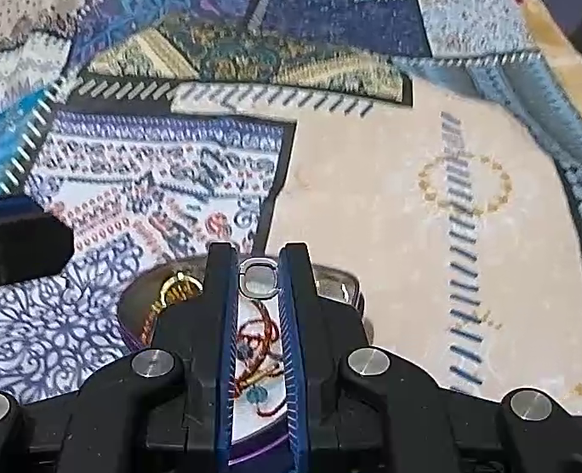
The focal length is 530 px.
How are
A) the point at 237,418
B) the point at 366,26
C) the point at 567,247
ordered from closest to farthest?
1. the point at 237,418
2. the point at 567,247
3. the point at 366,26

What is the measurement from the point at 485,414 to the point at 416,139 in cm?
26.0

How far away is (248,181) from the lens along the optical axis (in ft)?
1.020

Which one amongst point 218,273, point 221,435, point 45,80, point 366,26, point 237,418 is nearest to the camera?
point 221,435

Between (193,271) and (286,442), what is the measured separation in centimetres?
9.1

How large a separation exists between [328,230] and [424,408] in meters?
0.203

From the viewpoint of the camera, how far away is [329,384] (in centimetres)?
8.3

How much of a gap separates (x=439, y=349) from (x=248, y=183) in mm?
153

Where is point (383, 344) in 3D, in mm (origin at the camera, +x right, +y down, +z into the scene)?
(40, 47, 221)

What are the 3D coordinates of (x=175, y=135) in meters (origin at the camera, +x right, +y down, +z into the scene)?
(-0.074, -0.064, 0.329)

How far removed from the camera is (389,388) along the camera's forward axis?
80mm

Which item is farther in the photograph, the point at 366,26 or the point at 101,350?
the point at 366,26

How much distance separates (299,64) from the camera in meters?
0.365

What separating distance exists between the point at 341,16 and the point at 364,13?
0.097 ft

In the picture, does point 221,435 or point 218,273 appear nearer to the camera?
point 221,435

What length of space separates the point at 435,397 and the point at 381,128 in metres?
0.269

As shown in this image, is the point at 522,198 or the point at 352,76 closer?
the point at 522,198

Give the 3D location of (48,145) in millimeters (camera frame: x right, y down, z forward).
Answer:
(-167, -58, 333)

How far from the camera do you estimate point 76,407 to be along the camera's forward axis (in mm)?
72

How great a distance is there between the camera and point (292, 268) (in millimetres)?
116

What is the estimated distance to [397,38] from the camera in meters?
0.568

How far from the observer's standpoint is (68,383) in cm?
22.4

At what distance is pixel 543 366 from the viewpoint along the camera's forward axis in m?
0.198
